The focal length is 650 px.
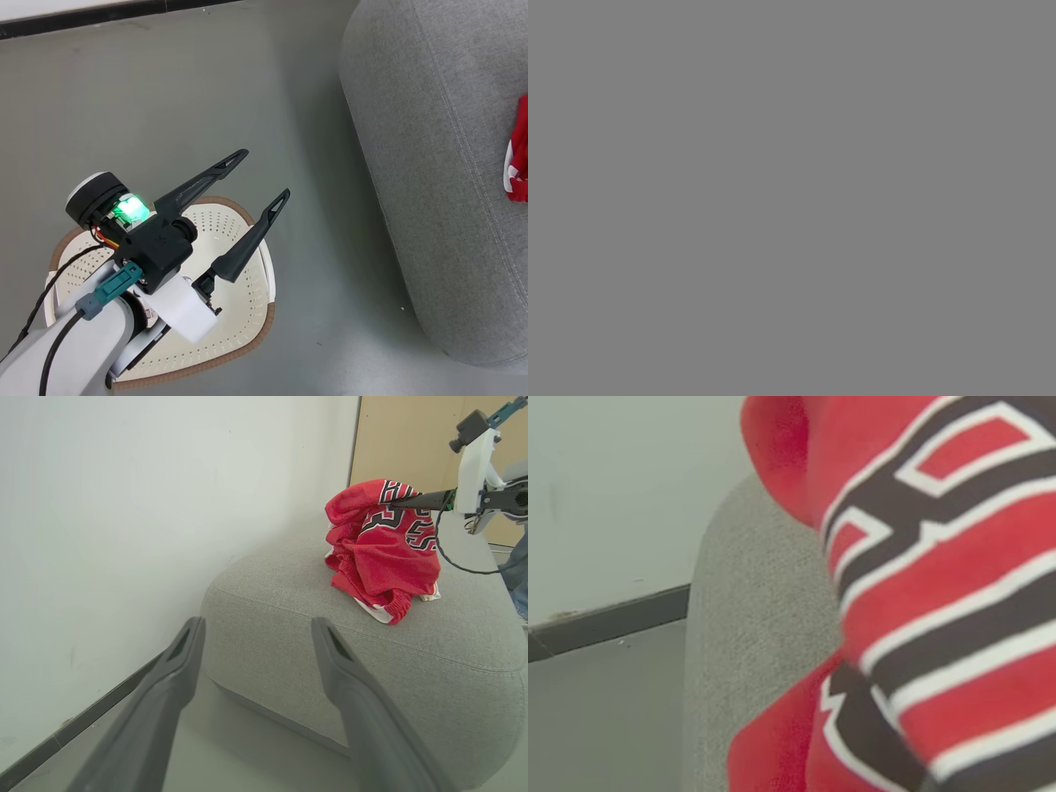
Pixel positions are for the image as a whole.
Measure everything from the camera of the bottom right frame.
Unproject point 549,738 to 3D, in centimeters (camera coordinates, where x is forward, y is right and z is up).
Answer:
(80.4, -24.2, -15.1)

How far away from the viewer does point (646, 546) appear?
2.624ft

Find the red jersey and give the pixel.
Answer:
[969,483]

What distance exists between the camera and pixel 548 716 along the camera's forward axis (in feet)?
2.705

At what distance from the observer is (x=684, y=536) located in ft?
2.599

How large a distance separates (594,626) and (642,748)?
18.1 centimetres

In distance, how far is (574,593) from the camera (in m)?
0.839

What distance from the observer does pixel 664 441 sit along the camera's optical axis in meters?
0.704

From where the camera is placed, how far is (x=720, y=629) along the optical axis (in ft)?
1.096

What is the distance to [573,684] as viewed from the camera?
84.4 cm

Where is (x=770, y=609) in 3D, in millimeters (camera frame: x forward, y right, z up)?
(320, -9, -7)

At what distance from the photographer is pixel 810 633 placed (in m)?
0.295
